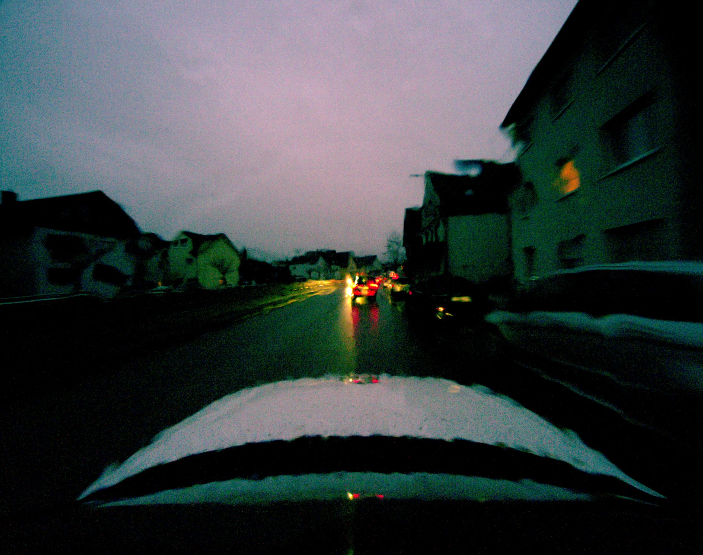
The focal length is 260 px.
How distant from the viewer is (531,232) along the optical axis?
36.4 feet

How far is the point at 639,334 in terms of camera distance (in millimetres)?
2123

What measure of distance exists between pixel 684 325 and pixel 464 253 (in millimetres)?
17658

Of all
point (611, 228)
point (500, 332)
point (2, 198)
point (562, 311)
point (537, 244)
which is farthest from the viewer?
point (2, 198)

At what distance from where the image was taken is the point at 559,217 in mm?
8979

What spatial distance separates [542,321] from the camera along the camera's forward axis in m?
3.17

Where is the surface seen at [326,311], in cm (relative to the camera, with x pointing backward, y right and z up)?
(-1191, -136, -157)

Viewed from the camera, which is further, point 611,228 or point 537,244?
point 537,244

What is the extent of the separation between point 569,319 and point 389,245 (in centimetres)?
2196

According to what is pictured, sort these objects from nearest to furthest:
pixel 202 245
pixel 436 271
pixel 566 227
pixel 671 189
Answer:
pixel 671 189 → pixel 566 227 → pixel 436 271 → pixel 202 245

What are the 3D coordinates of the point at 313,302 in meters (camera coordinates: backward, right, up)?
(-16.21, -2.65, -1.64)

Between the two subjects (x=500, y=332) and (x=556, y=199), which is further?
(x=556, y=199)

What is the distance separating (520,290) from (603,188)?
577 cm

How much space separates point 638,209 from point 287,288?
17877 millimetres

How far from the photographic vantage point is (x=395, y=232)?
24.9 metres

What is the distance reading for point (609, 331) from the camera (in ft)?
7.74

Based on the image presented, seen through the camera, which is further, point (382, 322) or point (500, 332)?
point (382, 322)

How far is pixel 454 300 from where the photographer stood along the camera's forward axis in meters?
7.58

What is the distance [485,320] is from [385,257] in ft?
66.0

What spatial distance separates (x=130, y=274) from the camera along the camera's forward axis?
2778cm

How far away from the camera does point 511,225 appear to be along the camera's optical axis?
13.0m

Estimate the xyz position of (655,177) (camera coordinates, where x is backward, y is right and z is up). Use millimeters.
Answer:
(-5544, 6313, 2039)

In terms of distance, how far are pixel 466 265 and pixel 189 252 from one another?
120 ft
